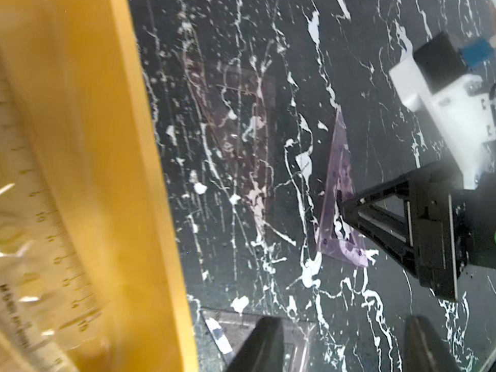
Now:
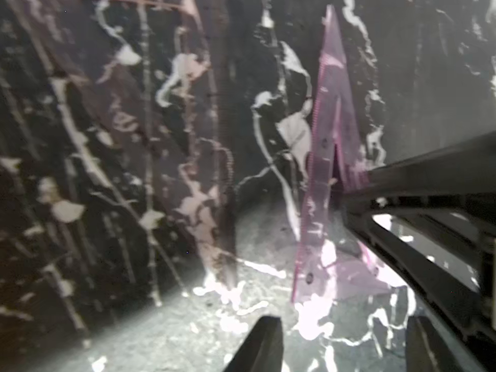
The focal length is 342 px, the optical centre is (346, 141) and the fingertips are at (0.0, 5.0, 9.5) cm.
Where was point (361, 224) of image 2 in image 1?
[352, 217]
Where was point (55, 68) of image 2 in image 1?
[202, 118]
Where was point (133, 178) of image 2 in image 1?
[229, 176]
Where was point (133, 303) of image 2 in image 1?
[223, 243]
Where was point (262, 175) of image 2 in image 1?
[287, 183]
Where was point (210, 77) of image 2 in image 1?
[266, 129]
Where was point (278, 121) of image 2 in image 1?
[296, 155]
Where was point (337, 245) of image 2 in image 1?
[324, 231]
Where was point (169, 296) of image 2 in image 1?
[239, 243]
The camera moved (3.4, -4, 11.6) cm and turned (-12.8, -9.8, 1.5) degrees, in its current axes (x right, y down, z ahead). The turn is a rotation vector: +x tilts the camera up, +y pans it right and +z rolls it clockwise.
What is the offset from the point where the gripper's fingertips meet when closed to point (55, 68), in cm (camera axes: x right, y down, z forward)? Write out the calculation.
In image 1: (202, 118)
Lens distortion: small
With the camera's turn undone = (202, 118) rotated by (12.8, 9.8, -1.5) degrees = (261, 45)
Disparity in x = 261 - 55 = 206 px
Pixels from centre = 261 - 346 = -85 px
Depth = (focal length * move right - pixels from centre * move ahead) / disparity = (342 * 3.4 - (-85) * 11.6) / 206 = (1162.8 - (-986)) / 206 = 2148.8 / 206 = 10.4 cm
Right of the camera = (x - centre x) * depth / focal length = (55 - 346) * 10.4 / 342 = -8.8 cm
Down from the camera = (y - centre y) * depth / focal length = (68 - 141) * 10.4 / 342 = -2.2 cm
From the fingertips = (right, down, depth) - fingertips = (-8.8, -2.2, 10.4) - (0.0, 5.0, 9.5) = (-8.8, -7.2, 0.9) cm
Between the fingers? no
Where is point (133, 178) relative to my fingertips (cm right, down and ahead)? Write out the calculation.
In image 1: (229, 176)
Lens distortion: small
With the camera's turn undone = (229, 176) rotated by (12.8, 9.8, -1.5) degrees = (291, 101)
Disparity in x = 291 - 133 = 158 px
Pixels from centre = 291 - 346 = -55 px
Depth = (focal length * move right - pixels from centre * move ahead) / disparity = (342 * 3.4 - (-55) * 11.6) / 158 = (1162.8 - (-638)) / 158 = 1800.8 / 158 = 11.4 cm
Right of the camera = (x - centre x) * depth / focal length = (133 - 346) * 11.4 / 342 = -7.1 cm
Down from the camera = (y - centre y) * depth / focal length = (178 - 141) * 11.4 / 342 = 1.2 cm
From the fingertips = (right, down, depth) - fingertips = (-7.1, 1.2, 11.4) - (0.0, 5.0, 9.5) = (-7.1, -3.8, 1.9) cm
Between the fingers? no
